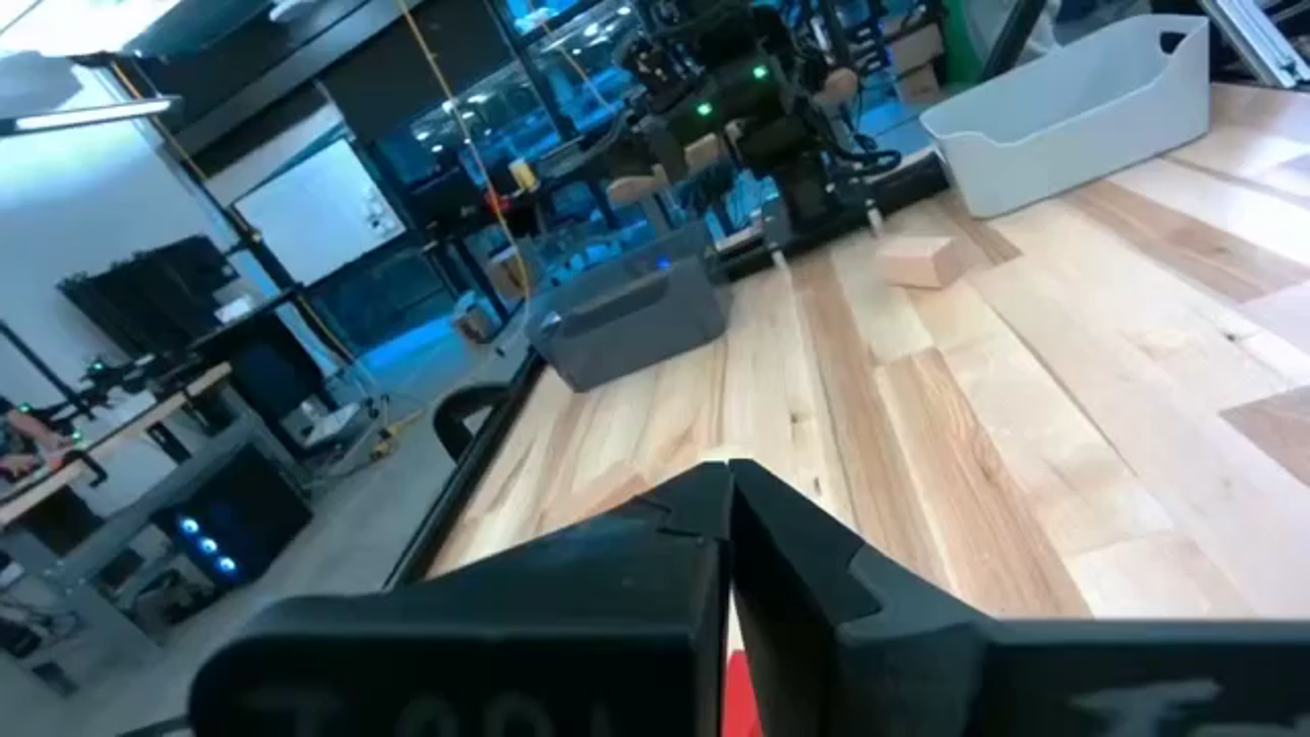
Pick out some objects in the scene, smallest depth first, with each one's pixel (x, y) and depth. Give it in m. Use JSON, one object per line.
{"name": "wooden block", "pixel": [903, 261], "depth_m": 0.529}
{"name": "white plastic basket", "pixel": [1137, 89], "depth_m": 0.593}
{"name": "gray plastic bin", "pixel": [666, 297], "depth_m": 0.626}
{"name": "black computer tower", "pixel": [244, 514], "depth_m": 3.190}
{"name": "black monitor", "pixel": [162, 299], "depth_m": 3.726}
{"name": "whiteboard", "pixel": [326, 211], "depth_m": 4.437}

